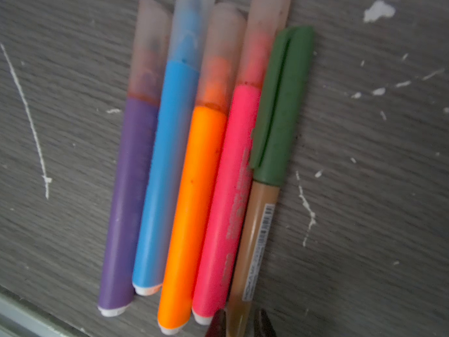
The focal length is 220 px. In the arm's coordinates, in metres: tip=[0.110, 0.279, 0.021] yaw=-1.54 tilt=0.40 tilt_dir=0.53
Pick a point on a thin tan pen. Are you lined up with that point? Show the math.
Thin tan pen: pixel (252, 251)
Spot straight below the gripper: (247, 317)
Gap right in the image ~ 0.002 m
Gap up in the image ~ 0.028 m
Image right, in the arm's axes = (cos(yaw), sin(yaw)) = (cos(-1.54), sin(-1.54)) = (0.031, -1.000)
Image up, in the arm's axes = (-sin(yaw), cos(yaw)) = (1.000, 0.031)
Move = gap right * image right + gap up * image up = 0.002 * (0.031, -1.000) + 0.028 * (1.000, 0.031) = (0.028, -0.001) m
Goal = tip + move = (0.110, 0.279) + (0.028, -0.001) = (0.138, 0.278) m
Length of the move = sqrt(0.028**2 + (-0.001)**2) = 0.028 m
Lined up (within 0.02 m)? 0.028 >= 0.02, so no
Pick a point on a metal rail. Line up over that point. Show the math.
Metal rail: pixel (11, 319)
Spot straight below the gripper: (247, 317)
Gap right in the image ~ -0.148 m
Gap up in the image ~ -0.026 m
Image right, in the arm's axes = (cos(yaw), sin(yaw)) = (cos(-1.54), sin(-1.54)) = (0.031, -1.000)
Image up, in the arm's axes = (-sin(yaw), cos(yaw)) = (1.000, 0.031)
Move = gap right * image right + gap up * image up = -0.148 * (0.031, -1.000) + (-0.026) * (1.000, 0.031) = (-0.031, 0.147) m
Goal = tip + move = (0.110, 0.279) + (-0.031, 0.147) = (0.079, 0.426) m
Length of the move = sqrt((-0.031)**2 + 0.147**2) = 0.150 m
Lined up before the move (within 0.02 m)? 0.150 >= 0.02, so no
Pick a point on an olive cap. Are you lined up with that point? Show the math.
Olive cap: pixel (281, 109)
Spot straight below the gripper: (247, 317)
Gap right in the image ~ 0.012 m
Gap up in the image ~ 0.081 m
Image right, in the arm's axes = (cos(yaw), sin(yaw)) = (cos(-1.54), sin(-1.54)) = (0.031, -1.000)
Image up, in the arm's axes = (-sin(yaw), cos(yaw)) = (1.000, 0.031)
Move = gap right * image right + gap up * image up = 0.012 * (0.031, -1.000) + 0.081 * (1.000, 0.031) = (0.081, -0.009) m
Goal = tip + move = (0.110, 0.279) + (0.081, -0.009) = (0.191, 0.270) m
Length of the move = sqrt(0.081**2 + (-0.009)**2) = 0.081 m
Lined up (within 0.02 m)? 0.081 >= 0.02, so no
